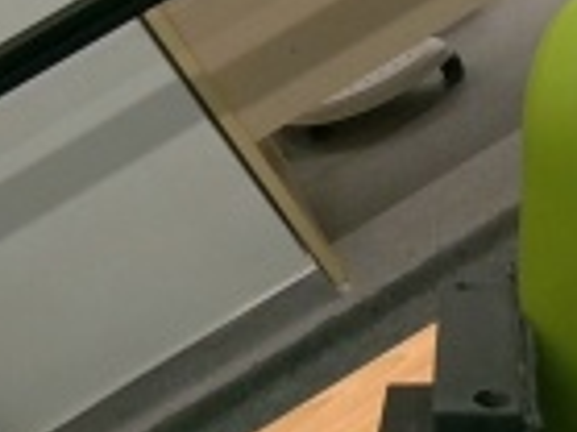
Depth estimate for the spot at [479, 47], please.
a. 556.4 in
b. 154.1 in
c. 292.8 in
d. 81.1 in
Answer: d
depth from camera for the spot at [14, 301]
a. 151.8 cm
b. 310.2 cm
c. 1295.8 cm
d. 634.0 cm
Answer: a
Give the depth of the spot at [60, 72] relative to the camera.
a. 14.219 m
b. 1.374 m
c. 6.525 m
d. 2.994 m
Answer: b
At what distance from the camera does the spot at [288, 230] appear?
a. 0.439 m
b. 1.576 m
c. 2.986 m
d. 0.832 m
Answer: b
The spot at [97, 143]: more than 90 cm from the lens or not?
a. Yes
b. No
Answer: a
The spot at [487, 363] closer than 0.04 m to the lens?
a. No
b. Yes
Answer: a
